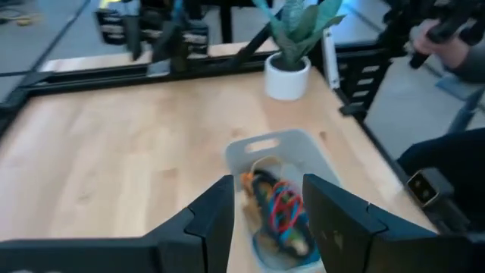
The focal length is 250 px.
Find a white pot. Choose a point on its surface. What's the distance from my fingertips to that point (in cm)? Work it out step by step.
Where the fingertips would meet: at (267, 182), depth: about 11.0 cm
White pot: at (285, 83), depth: about 53.2 cm
Ahead = object depth - fingertip depth = 53.2 - 11.0 = 42.2 cm
Right of the fingertips: about 7.8 cm
Down from the fingertips: about -14.1 cm
Distance = sqrt(ahead^2 + right^2 + down^2) = sqrt(42.2^2 + 7.8^2 + (-14.1)^2) = 45.2 cm
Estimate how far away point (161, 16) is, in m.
0.399
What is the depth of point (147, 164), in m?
0.437
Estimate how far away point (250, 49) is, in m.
0.619
